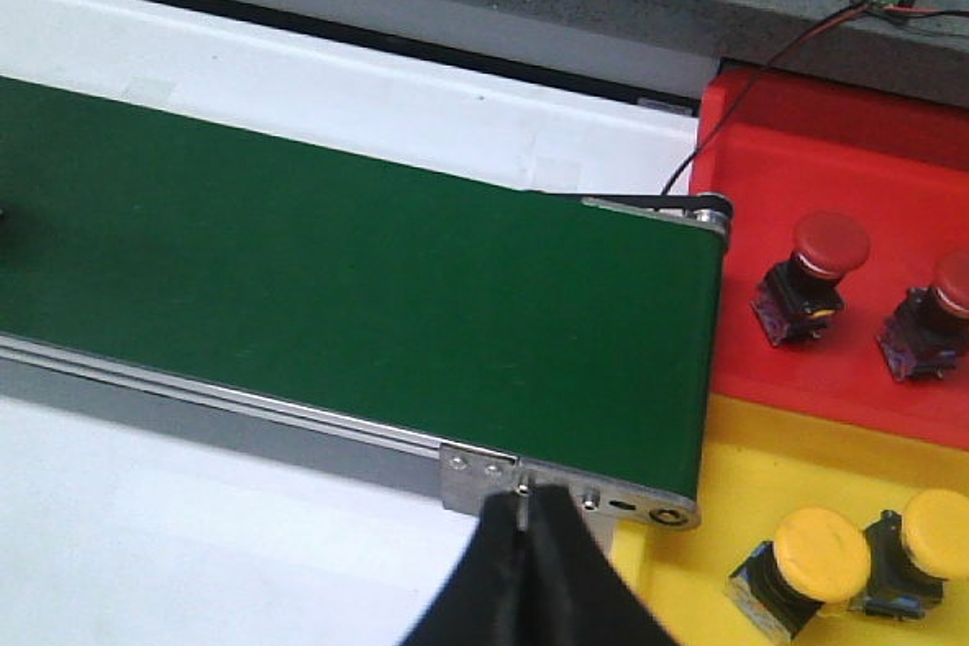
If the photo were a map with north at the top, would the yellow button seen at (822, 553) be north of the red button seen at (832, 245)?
no
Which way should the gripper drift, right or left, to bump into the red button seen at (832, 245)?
right
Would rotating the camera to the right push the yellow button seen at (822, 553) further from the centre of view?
no
